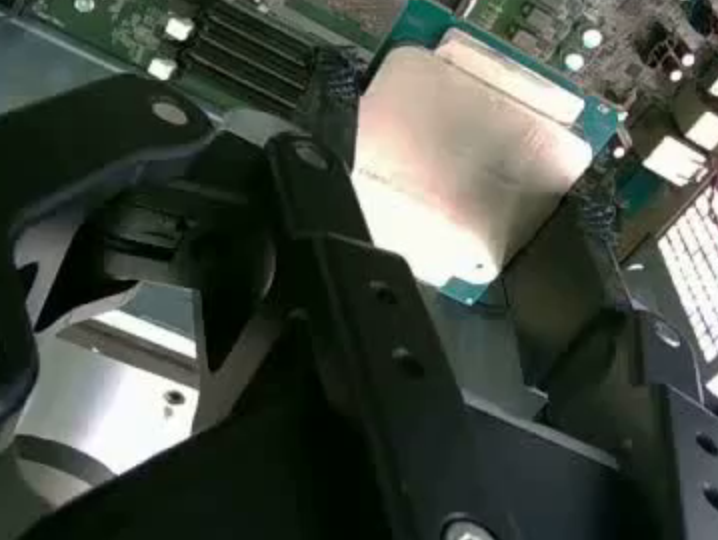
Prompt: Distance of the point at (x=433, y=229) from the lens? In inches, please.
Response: 6.1

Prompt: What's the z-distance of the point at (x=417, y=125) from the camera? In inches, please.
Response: 5.9

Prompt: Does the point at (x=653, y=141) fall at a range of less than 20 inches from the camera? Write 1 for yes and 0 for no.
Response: 1

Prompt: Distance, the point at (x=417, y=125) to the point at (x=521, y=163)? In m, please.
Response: 0.021

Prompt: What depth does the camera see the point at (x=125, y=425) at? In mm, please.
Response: 427

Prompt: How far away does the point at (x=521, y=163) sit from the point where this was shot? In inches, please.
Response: 5.9

